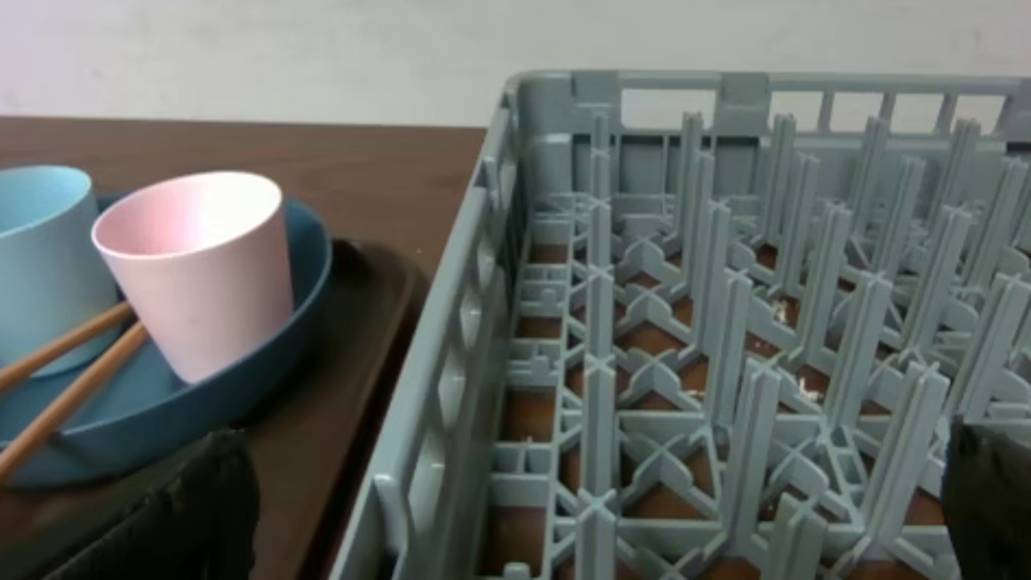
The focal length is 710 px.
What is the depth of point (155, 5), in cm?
57.6
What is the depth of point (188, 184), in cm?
33.3
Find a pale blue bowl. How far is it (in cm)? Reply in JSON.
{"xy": [147, 415], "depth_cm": 26.2}
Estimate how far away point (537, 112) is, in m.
0.44
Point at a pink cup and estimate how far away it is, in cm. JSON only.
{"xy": [205, 319], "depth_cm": 30.0}
